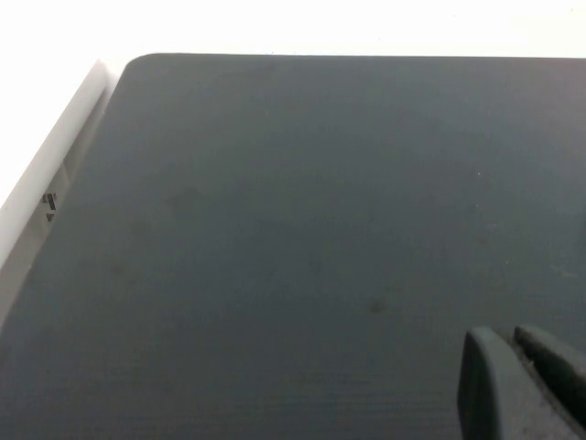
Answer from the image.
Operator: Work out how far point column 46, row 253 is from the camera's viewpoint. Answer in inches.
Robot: Approximately 13.8 in
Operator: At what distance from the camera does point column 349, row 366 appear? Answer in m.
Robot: Approximately 0.288 m
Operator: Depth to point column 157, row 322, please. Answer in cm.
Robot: Approximately 30.9 cm
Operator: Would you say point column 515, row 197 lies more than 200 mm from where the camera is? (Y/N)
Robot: Y
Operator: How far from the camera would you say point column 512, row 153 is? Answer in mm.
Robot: Approximately 438 mm
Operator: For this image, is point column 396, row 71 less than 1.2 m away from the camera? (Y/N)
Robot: Y
